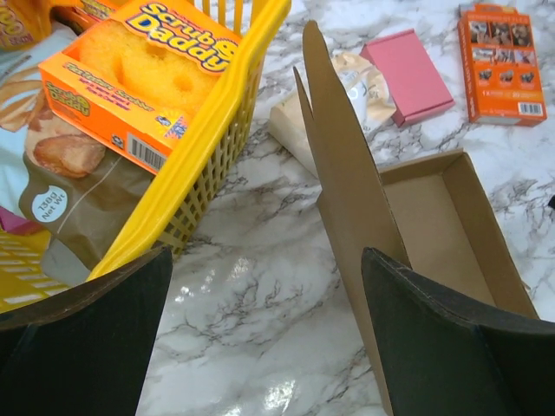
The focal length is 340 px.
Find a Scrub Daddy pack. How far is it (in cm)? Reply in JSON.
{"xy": [132, 82], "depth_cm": 23.6}
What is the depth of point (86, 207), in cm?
23.6
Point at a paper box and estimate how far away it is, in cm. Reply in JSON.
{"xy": [422, 211], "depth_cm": 45.1}
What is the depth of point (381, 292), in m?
0.122
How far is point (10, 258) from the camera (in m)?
0.332
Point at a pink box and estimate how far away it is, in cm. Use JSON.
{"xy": [419, 91], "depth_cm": 46.4}
